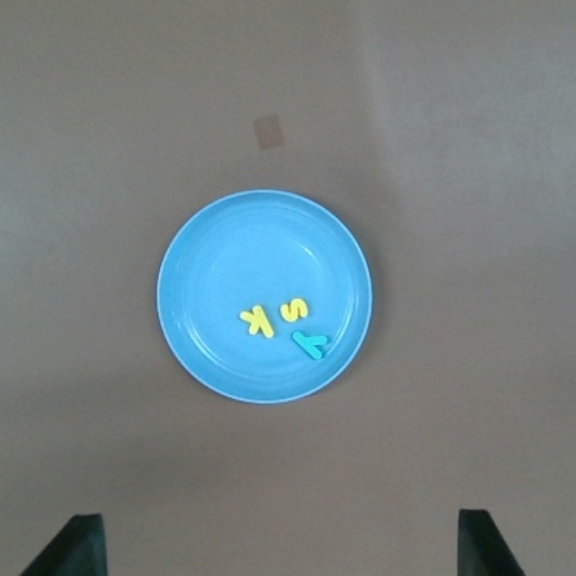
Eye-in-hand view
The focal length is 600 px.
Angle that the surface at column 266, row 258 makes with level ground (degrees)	1
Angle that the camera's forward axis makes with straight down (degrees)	6
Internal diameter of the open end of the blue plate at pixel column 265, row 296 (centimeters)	18.6
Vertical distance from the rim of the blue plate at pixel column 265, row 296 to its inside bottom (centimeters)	1.6
